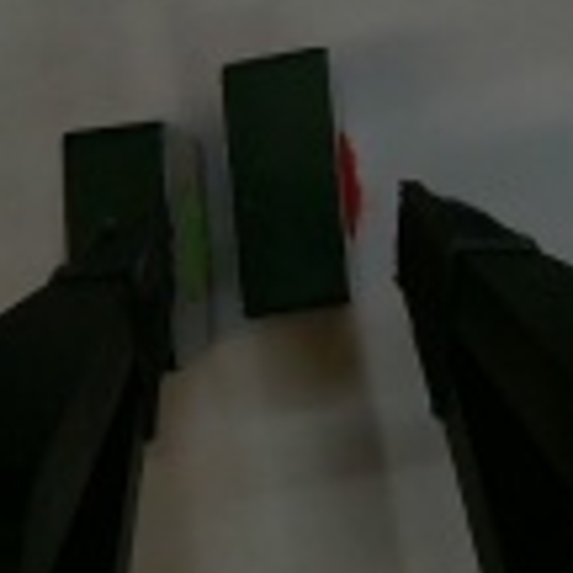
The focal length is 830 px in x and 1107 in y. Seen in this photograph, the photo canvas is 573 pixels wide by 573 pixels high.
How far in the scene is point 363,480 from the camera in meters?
0.194

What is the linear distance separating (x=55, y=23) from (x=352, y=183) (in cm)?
8.1

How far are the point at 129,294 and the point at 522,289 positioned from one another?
5.1 centimetres

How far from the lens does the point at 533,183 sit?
187mm

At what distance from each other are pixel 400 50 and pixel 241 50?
37mm

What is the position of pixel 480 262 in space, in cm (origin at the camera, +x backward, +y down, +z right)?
(-11.2, -0.3, 2.6)

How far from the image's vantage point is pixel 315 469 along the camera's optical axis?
19.5 centimetres

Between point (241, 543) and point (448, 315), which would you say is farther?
point (241, 543)

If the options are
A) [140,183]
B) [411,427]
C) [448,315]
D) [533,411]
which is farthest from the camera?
[411,427]

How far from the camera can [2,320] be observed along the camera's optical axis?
3.94 inches

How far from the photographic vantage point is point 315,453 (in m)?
0.195

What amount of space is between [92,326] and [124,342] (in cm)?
1.1

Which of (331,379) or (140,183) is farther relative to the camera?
(331,379)

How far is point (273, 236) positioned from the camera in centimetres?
16.0

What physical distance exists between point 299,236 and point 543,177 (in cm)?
6.2

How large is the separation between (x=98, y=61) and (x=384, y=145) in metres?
0.071

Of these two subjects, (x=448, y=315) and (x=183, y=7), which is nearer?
(x=448, y=315)

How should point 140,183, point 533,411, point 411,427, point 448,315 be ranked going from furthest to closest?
1. point 411,427
2. point 140,183
3. point 448,315
4. point 533,411

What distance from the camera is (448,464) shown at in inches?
7.54

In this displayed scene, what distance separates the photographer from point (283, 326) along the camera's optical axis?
0.640ft

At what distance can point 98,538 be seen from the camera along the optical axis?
113mm

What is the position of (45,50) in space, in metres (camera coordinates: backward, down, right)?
(-0.200, -0.044, -0.060)

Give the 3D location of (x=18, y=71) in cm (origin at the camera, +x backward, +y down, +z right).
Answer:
(-20.2, -4.0, -6.7)
